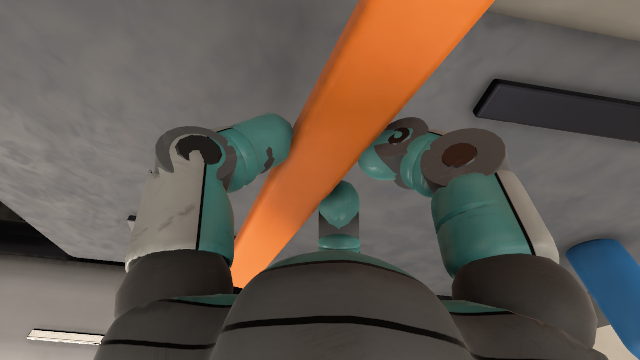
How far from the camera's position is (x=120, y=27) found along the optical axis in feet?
0.680

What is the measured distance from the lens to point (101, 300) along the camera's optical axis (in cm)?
117.1

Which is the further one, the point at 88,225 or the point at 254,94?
the point at 88,225

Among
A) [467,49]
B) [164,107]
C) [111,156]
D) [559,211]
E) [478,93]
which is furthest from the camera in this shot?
[559,211]

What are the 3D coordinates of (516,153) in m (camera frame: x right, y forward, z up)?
(0.219, 0.282, 0.030)

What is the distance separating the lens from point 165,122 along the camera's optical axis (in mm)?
274

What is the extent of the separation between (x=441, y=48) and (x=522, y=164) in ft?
0.973

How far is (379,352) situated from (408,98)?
80mm

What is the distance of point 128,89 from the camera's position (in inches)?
9.76

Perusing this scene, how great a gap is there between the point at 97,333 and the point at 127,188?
1186 millimetres

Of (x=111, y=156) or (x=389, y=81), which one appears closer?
(x=389, y=81)

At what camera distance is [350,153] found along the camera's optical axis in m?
0.105

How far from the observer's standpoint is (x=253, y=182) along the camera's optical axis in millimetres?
339

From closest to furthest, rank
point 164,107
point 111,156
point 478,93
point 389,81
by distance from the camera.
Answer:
1. point 389,81
2. point 478,93
3. point 164,107
4. point 111,156

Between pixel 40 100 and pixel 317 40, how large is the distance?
29.5 centimetres

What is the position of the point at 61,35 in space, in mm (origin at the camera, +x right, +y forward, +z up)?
(-219, 214, 123)

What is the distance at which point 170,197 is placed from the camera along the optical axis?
0.064m

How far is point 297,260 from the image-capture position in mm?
37

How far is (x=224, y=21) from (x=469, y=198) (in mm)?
220

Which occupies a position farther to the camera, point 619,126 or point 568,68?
point 619,126

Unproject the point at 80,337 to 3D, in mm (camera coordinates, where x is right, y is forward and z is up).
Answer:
(-1008, 1062, -663)

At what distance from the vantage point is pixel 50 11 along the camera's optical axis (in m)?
0.201

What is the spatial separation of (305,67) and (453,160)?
18.4cm
